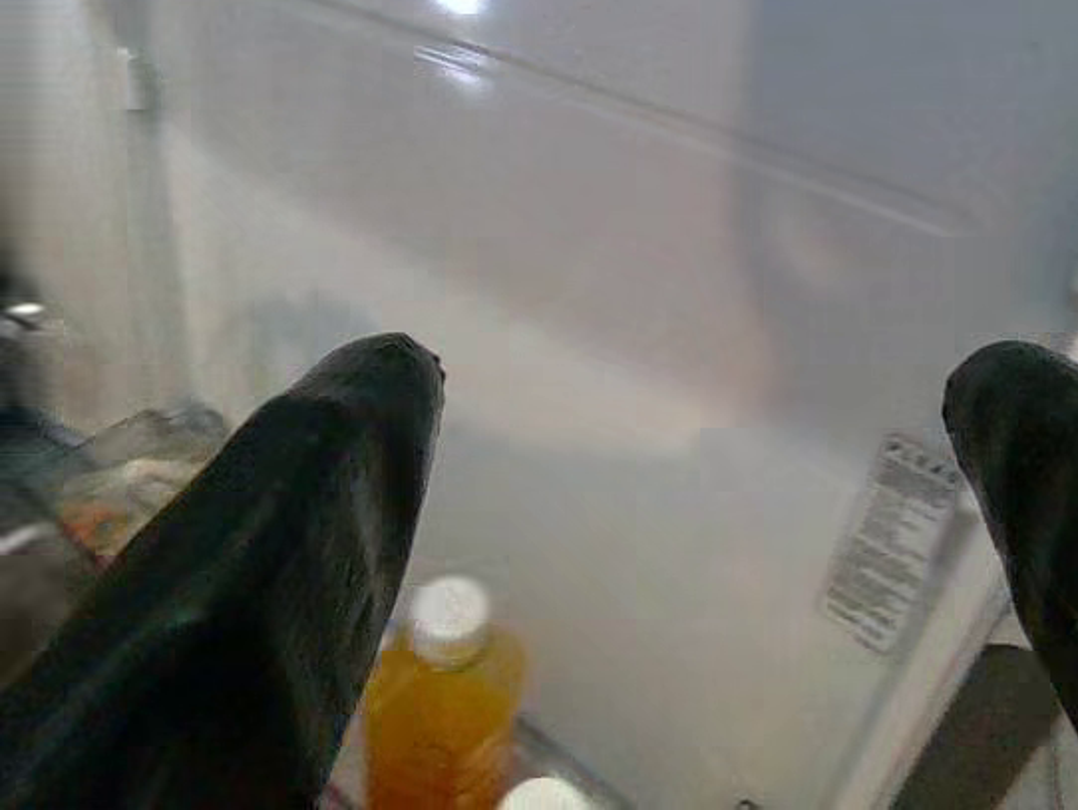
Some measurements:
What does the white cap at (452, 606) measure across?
Width-wise, the white cap at (452, 606) comes in at 28 millimeters.

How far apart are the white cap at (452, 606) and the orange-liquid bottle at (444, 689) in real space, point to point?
The 3D distance between the white cap at (452, 606) and the orange-liquid bottle at (444, 689) comes to 32 millimeters.

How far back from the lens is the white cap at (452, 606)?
Along the camera's viewing axis, the white cap at (452, 606) is 298 millimeters out.

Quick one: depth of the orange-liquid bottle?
The orange-liquid bottle has a depth from the camera of 299 millimeters.

